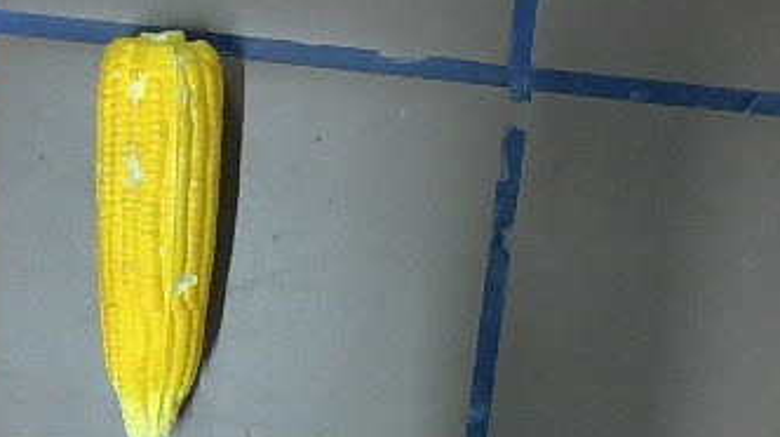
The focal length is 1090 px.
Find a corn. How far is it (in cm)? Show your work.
Location: (158, 81)
Opposite edges: (98, 241), (215, 246)
Size in pixels = √((215 - 98)² + (246 - 241)²) = 117 px
Real size ≈ 4.9 cm
Depth = focal length · real size / size in pixels = 1090 · 4.9 / 117 = 45.6 cm
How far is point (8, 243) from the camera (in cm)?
49.6
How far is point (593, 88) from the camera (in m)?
0.480
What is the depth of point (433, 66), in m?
0.480
